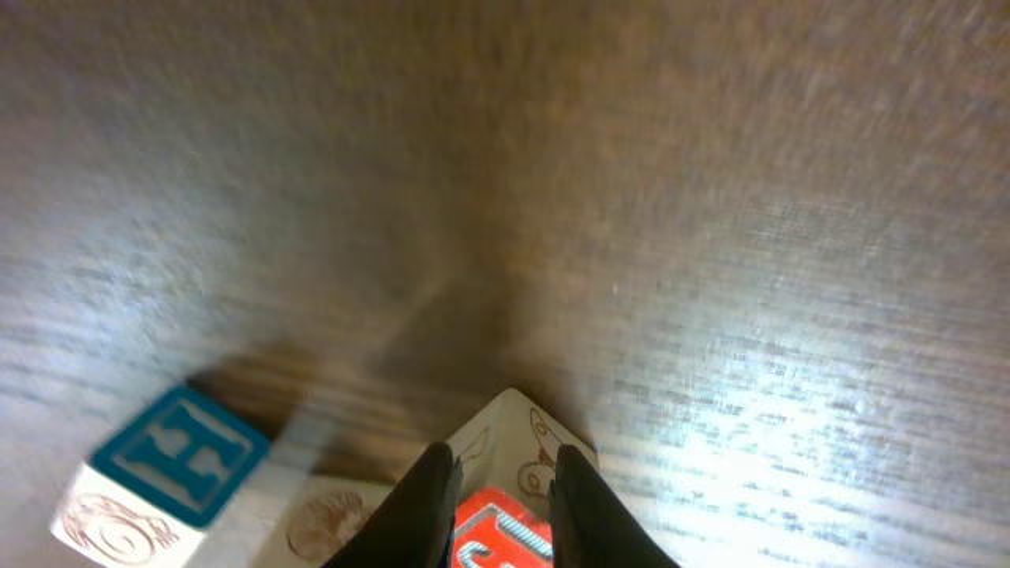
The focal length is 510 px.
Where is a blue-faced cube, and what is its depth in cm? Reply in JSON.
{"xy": [160, 480], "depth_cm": 11.4}
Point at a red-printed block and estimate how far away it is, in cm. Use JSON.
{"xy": [502, 537], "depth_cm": 9.5}
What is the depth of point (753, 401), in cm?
11.4
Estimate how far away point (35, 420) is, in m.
0.15
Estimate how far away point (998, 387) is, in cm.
10.5
